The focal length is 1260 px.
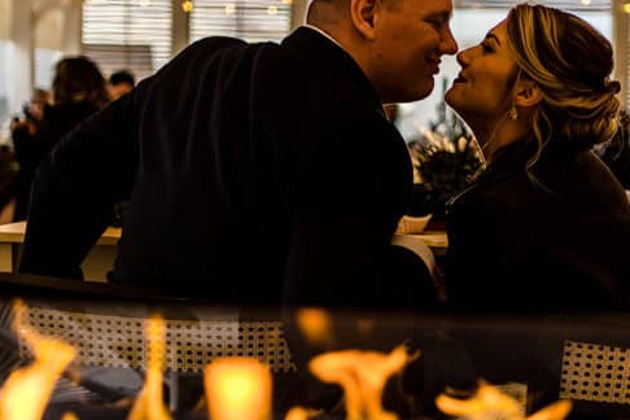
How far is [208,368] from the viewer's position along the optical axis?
1.18m

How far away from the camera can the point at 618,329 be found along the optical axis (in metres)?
1.15

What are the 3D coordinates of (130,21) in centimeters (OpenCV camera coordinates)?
(-261, -268, 1811)

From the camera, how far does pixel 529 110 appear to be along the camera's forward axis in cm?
204

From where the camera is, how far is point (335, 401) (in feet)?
3.44

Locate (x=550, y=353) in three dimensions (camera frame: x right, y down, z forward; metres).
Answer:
(0.20, 0.12, 1.08)

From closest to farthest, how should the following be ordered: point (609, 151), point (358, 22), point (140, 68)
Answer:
point (358, 22)
point (609, 151)
point (140, 68)

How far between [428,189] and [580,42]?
3.74 feet

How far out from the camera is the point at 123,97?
1917 mm

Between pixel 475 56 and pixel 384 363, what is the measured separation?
4.01ft

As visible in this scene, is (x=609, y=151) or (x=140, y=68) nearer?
(x=609, y=151)

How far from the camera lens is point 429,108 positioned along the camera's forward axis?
16569 mm

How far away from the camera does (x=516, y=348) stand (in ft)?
3.37

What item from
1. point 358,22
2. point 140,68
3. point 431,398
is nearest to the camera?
point 431,398

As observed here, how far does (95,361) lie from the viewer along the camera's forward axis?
130 centimetres

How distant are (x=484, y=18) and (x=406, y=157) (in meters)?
16.2

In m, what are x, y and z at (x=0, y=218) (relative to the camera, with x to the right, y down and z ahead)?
(-1.55, 0.04, 6.34)

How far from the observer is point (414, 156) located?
357cm

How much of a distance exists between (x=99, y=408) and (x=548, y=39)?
1.18 metres

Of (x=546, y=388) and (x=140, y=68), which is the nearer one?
(x=546, y=388)

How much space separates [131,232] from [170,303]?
55 cm

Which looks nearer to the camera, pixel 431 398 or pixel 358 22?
pixel 431 398

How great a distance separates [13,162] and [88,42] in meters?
11.9
